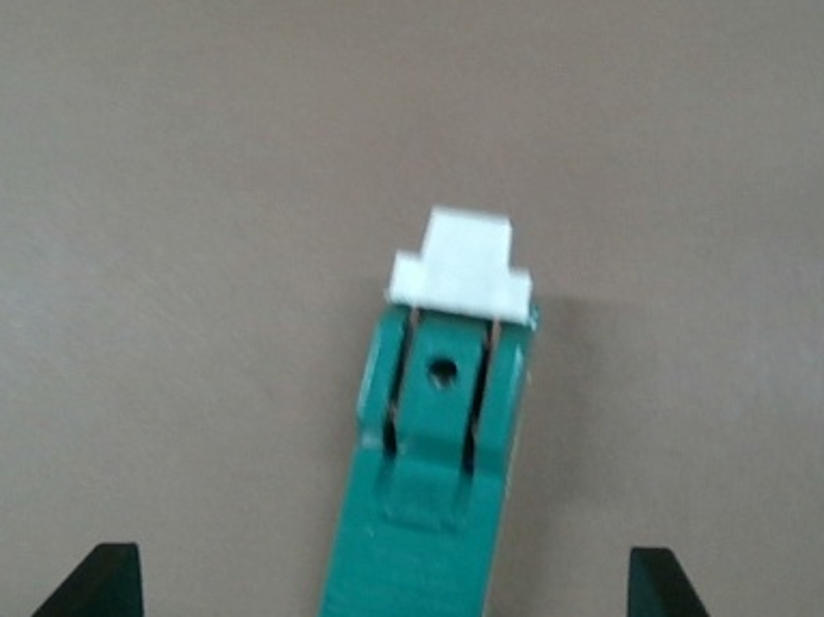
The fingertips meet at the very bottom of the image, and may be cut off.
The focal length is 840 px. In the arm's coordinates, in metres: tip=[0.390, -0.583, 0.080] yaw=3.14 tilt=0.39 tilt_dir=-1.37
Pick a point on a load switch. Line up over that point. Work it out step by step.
Load switch: at (427, 562)
Going straight down, the gripper lands at: (420, 579)
Offset right in the picture ≈ 0.001 m
Offset up in the picture ≈ 0.004 m
Picture right, in the arm's axes = (cos(yaw), sin(yaw)) = (cos(3.14), sin(3.14)) = (-1.000, 0.002)
Picture up, in the arm's axes = (-sin(yaw), cos(yaw)) = (-0.002, -1.000)
Move = offset right * picture right + offset up * picture up = 0.001 * (-1.000, 0.002) + 0.004 * (-0.002, -1.000) = (-0.001, -0.004) m
Target = tip + move = (0.390, -0.583) + (-0.001, -0.004) = (0.389, -0.587) m
Distance to move = sqrt((-0.001)^2 + (-0.004)^2) = 0.004 m
Lined up to begin with (within 0.02 m)? 0.004 < 0.02, so yes
